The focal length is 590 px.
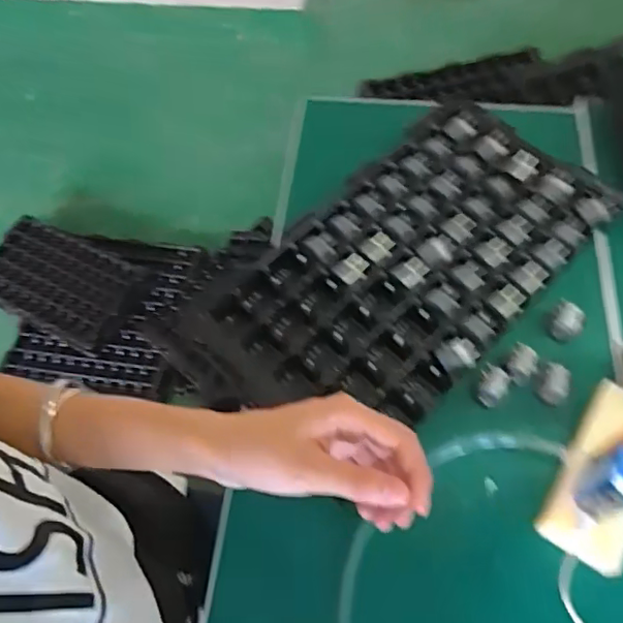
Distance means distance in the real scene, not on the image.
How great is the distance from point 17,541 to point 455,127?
0.50 m

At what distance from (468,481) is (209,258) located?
1.10 metres

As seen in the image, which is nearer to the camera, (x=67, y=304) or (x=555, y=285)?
(x=555, y=285)

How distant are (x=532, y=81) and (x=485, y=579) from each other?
68.1cm

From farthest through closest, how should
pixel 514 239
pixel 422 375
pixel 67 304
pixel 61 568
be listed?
pixel 67 304 > pixel 514 239 > pixel 422 375 > pixel 61 568

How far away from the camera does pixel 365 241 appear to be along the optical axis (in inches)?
20.45

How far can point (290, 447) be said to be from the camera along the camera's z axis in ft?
1.11

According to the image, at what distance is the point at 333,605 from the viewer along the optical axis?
0.42 metres

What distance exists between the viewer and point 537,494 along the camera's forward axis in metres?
0.43

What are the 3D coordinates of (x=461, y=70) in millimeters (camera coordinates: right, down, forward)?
(288, -463, 1110)

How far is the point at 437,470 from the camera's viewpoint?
43.8cm

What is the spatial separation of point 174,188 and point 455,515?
1.70 metres

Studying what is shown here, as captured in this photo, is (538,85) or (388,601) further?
(538,85)

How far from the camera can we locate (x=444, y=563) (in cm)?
42.2

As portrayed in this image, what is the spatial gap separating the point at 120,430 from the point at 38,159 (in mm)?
1700

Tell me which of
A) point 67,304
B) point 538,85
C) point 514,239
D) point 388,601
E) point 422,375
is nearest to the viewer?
point 388,601

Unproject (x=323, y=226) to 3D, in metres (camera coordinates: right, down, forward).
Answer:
(0.012, -0.077, 0.530)

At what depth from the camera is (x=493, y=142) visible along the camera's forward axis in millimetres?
563

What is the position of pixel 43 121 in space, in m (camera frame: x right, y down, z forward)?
(-0.820, -0.585, 1.811)

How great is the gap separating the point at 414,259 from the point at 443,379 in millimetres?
111

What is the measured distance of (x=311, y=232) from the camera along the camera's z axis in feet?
1.74

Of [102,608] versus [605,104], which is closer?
[102,608]

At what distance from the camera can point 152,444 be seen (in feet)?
1.20
